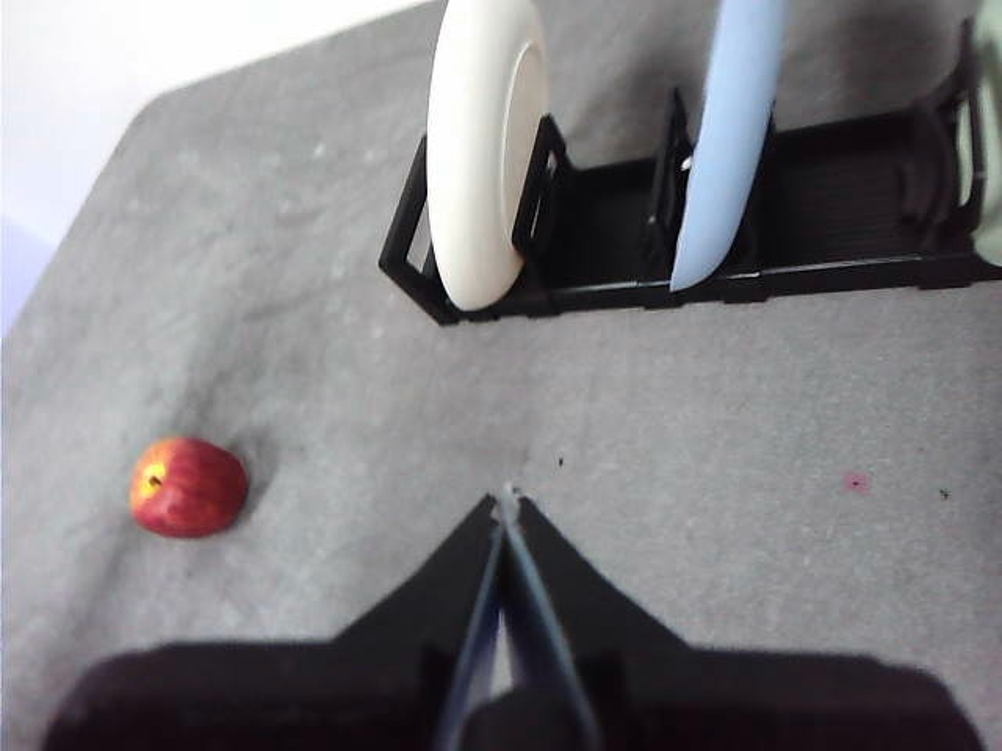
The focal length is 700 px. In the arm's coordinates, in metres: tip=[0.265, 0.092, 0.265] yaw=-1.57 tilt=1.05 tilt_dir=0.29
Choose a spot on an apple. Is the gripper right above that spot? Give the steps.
Apple: pixel (188, 487)
Where the gripper would land: (753, 722)
Gap right in the picture ≈ -0.339 m
Gap up in the picture ≈ 0.159 m
Picture right, in the arm's axes = (cos(yaw), sin(yaw)) = (cos(-1.57), sin(-1.57)) = (0.001, -1.000)
Picture up, in the arm's axes = (-sin(yaw), cos(yaw)) = (1.000, 0.001)
Move = gap right · picture right + gap up · picture up = -0.339 · (0.001, -1.000) + 0.159 · (1.000, 0.001) = (0.159, 0.339) m
Goal = tip + move = (0.265, 0.092) + (0.159, 0.339) = (0.424, 0.431) m
Length of the move = √(0.159² + 0.339²) = 0.374 m
Lined up (within 0.02 m)? 0.374 ≥ 0.02, so no
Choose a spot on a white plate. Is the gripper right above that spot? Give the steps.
White plate: pixel (487, 147)
Where the gripper would land: (753, 722)
Gap right in the picture ≈ -0.058 m
Gap up in the picture ≈ 0.246 m
Picture right, in the arm's axes = (cos(yaw), sin(yaw)) = (cos(-1.57), sin(-1.57)) = (0.001, -1.000)
Picture up, in the arm's axes = (-sin(yaw), cos(yaw)) = (1.000, 0.001)
Move = gap right · picture right + gap up · picture up = -0.058 · (0.001, -1.000) + 0.246 · (1.000, 0.001) = (0.246, 0.058) m
Goal = tip + move = (0.265, 0.092) + (0.246, 0.058) = (0.511, 0.150) m
Length of the move = √(0.246² + 0.058²) = 0.253 m
Lined up (within 0.02 m)? 0.253 ≥ 0.02, so no
